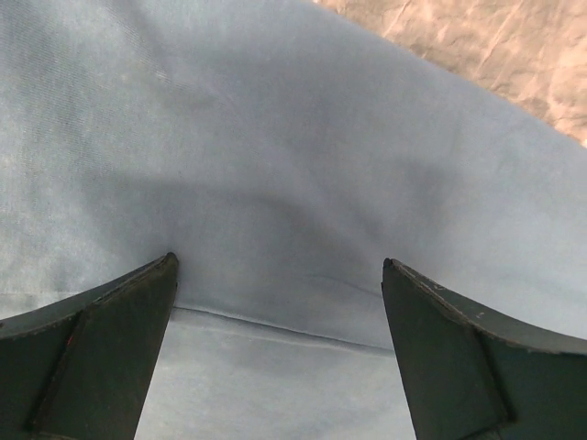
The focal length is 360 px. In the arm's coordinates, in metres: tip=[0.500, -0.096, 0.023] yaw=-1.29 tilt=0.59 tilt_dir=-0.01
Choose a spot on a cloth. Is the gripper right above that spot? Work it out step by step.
Cloth: pixel (261, 141)
Spot straight below the gripper: (274, 255)
Offset right in the image ≈ -0.005 m
Offset up in the image ≈ 0.049 m
Image right, in the arm's axes = (cos(yaw), sin(yaw)) = (cos(-1.29), sin(-1.29)) = (0.277, -0.961)
Image up, in the arm's axes = (-sin(yaw), cos(yaw)) = (0.961, 0.277)
Move = offset right * image right + offset up * image up = -0.005 * (0.277, -0.961) + 0.049 * (0.961, 0.277) = (0.046, 0.018) m
Target = tip + move = (0.500, -0.096) + (0.046, 0.018) = (0.546, -0.078) m
Length of the move = sqrt(0.046^2 + 0.018^2) = 0.049 m
Lined up (within 0.02 m)? 0.049 >= 0.02, so no
